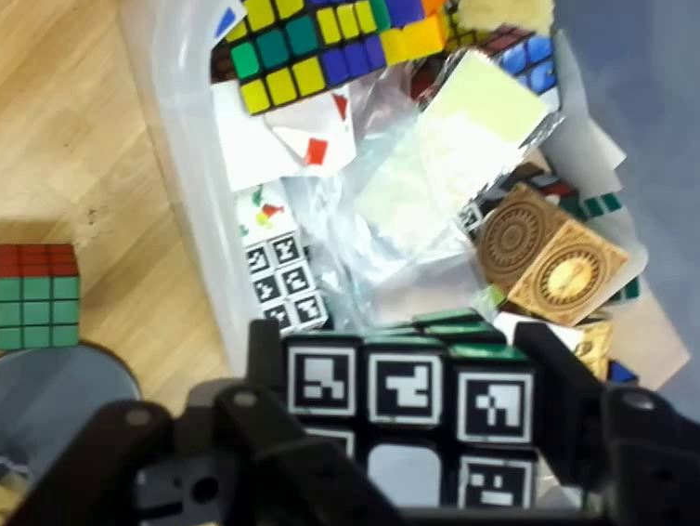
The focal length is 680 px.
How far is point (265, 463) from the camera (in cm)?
9.8
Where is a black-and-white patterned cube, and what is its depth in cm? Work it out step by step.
Position in the image: (495, 479)
Edge pixels: (458, 481), (534, 481)
Size in the image = 534 − 458 = 76 px
Physical size ≈ 1.6 cm
Depth = focal length × physical size ÷ size in the image = 680 × 1.6 ÷ 76 = 14.3 cm
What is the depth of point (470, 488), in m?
0.138
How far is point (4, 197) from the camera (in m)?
0.474
